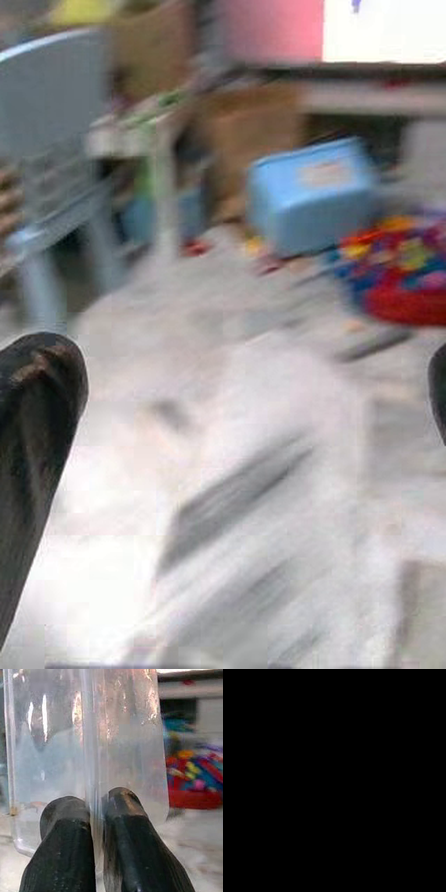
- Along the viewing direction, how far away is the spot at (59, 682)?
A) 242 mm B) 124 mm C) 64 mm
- B) 124 mm
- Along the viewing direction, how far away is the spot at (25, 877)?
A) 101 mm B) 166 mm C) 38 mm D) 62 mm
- D) 62 mm
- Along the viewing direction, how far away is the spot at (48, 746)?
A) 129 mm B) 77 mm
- A) 129 mm
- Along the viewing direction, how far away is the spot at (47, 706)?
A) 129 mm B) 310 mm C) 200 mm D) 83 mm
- A) 129 mm
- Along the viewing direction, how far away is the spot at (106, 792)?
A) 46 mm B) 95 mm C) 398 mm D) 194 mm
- B) 95 mm
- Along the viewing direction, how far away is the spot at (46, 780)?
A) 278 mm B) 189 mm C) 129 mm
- C) 129 mm
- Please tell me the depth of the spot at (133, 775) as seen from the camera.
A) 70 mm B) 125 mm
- B) 125 mm
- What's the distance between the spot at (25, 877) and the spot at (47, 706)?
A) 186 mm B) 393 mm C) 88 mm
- C) 88 mm
